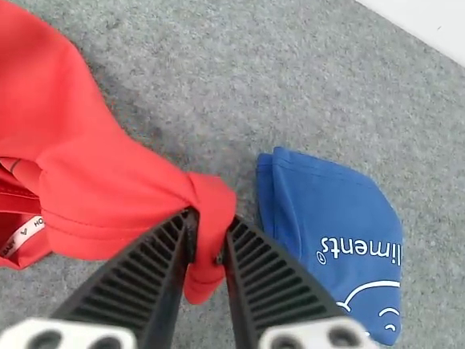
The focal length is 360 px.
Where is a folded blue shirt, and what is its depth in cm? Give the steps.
Position in the image: (335, 221)
Endpoints: (265, 153), (400, 287)
Apparent size = sqrt((400 - 265)^2 + (287 - 153)^2) = 190 px
Physical size: about 17.6 cm
Distance from the camera = focal length * physical size / apparent size = 360 * 17.6 / 190 = 33.3 cm
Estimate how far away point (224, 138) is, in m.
0.355
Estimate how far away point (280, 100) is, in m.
0.391
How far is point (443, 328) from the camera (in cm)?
39.5
